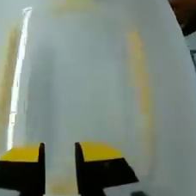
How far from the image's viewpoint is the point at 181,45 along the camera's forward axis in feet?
0.975

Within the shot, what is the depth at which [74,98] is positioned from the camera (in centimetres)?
24.4

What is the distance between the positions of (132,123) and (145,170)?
6.8 cm

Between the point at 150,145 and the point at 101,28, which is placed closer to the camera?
the point at 150,145

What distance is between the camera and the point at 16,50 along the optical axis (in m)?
0.257

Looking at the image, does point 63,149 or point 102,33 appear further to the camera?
point 102,33

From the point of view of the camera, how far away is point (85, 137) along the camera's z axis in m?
0.230

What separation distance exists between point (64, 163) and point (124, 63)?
0.539 feet

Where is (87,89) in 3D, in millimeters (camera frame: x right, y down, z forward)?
(-14, -11, 251)

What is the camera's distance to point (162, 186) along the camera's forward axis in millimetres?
221

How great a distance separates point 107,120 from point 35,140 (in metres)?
0.095

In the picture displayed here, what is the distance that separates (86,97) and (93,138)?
2.22 inches

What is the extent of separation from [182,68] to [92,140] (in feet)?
0.608

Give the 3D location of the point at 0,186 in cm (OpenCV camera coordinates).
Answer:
(-3.8, 4.1, 6.4)

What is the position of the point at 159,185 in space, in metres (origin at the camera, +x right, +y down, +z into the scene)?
(0.089, 0.122, 0.220)

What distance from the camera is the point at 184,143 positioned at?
24.2 cm

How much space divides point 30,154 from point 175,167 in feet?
0.703

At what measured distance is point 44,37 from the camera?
0.270 meters

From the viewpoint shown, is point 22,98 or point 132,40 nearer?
point 22,98

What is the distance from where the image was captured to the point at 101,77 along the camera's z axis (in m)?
0.259

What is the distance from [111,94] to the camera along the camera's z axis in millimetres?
253
